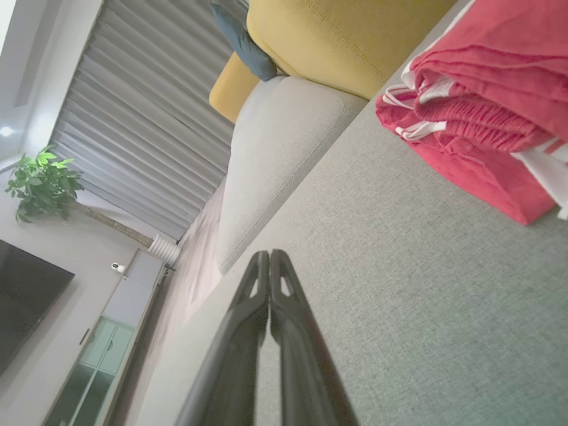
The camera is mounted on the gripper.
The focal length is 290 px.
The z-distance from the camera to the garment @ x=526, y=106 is 0.14 m.
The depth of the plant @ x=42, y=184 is 3.00 m.
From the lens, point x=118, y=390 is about 1.98 m away.
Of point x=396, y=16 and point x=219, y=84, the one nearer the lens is point x=396, y=16.
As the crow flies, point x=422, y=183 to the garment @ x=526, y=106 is 0.10 m.
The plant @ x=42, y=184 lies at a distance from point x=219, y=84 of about 2.20 m.
